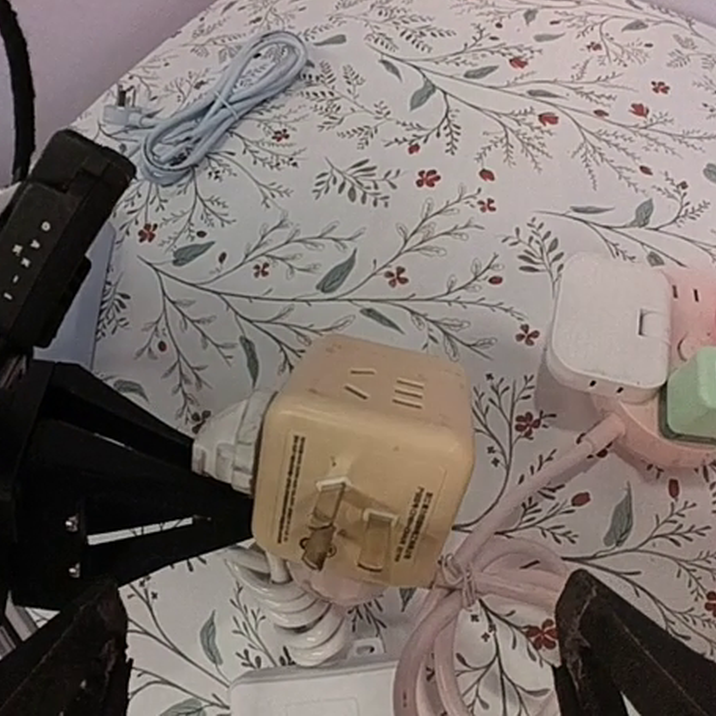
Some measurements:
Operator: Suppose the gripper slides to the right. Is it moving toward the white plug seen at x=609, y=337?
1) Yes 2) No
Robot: 1) Yes
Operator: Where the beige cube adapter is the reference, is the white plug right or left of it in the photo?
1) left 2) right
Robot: 2) right
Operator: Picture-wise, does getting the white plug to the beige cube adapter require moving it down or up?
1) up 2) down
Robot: 2) down
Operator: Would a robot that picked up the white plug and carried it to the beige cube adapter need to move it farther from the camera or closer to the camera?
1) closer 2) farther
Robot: 1) closer
